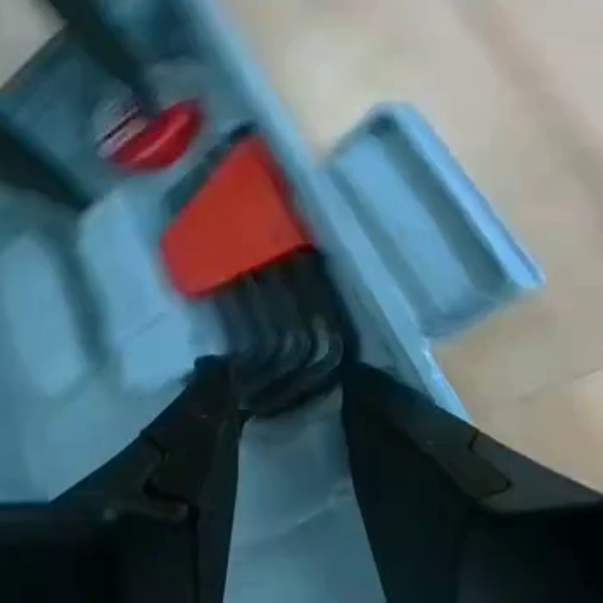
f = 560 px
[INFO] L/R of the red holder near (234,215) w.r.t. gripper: Left
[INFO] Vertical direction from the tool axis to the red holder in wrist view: Up
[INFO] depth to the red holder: 128 millimetres
